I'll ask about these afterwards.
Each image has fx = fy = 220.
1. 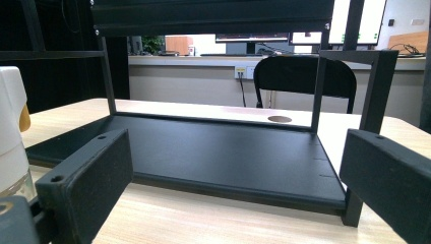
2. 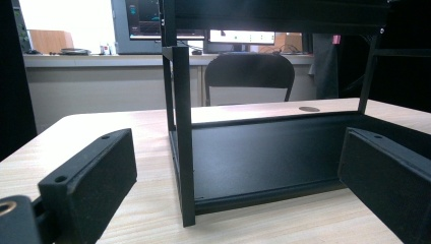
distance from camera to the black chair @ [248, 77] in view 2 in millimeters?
Estimated at 1106 millimeters.
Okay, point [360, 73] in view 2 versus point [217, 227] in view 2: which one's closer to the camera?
That would be point [217, 227] in view 2.
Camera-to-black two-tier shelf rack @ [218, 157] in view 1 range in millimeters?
Somewhere near 266 millimeters.
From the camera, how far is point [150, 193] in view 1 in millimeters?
That's 212 millimeters.
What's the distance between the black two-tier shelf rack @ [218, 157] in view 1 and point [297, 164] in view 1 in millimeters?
Somewhere around 90 millimeters.
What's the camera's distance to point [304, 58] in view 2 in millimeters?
Maybe 1824 millimeters.
